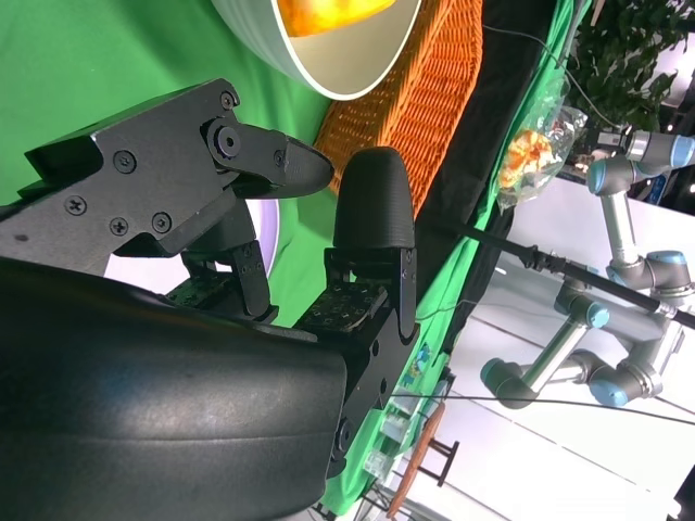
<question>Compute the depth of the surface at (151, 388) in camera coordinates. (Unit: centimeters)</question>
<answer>6.4</answer>
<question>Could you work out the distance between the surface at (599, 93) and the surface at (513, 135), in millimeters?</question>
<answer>3418</answer>
